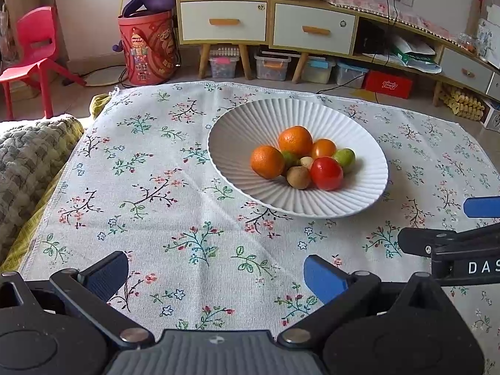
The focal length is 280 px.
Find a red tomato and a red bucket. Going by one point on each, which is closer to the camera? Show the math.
Red tomato: at (326, 170), depth ~ 26.3 cm
Red bucket: at (147, 34), depth ~ 103.9 cm
Depths: 26.3 < 103.9
Closer: red tomato
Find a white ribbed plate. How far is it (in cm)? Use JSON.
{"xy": [254, 123], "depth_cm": 34.6}
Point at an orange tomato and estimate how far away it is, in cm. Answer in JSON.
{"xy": [323, 146], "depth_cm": 29.9}
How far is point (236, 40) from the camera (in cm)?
105.6
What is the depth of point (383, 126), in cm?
40.9
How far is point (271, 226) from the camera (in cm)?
26.6
